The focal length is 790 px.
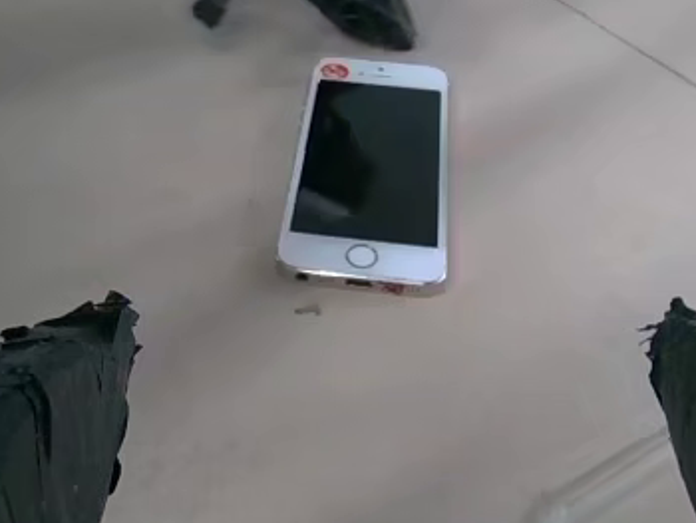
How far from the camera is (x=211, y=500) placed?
19.5 centimetres

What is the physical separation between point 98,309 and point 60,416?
0.084 ft

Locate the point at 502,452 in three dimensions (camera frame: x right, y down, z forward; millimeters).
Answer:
(41, 51, 212)

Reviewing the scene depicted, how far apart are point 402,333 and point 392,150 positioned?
0.265ft

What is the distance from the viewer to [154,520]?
19.0 cm

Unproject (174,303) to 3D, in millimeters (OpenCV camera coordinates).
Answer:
(-53, 13, 237)

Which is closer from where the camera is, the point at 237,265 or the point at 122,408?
the point at 122,408

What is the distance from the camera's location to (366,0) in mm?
325

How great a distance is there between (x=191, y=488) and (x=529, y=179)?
0.539 ft

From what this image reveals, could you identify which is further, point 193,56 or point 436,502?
point 193,56

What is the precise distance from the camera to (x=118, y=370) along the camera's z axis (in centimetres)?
9.3

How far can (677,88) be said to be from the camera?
33.9 cm

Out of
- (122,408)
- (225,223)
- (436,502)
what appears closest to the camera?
(122,408)

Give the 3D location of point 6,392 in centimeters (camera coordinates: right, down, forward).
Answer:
(-3.1, 1.2, 6.9)

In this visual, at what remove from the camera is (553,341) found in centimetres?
24.0

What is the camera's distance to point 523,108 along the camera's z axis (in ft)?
1.04

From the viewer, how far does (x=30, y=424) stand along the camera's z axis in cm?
6.7

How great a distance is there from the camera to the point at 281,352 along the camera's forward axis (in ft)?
0.75

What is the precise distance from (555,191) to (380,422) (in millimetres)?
117

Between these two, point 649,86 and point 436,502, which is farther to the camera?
point 649,86

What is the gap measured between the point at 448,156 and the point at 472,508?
13.6 cm

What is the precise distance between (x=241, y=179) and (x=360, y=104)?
0.198 feet

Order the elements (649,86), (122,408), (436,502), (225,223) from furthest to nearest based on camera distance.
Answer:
(649,86) → (225,223) → (436,502) → (122,408)
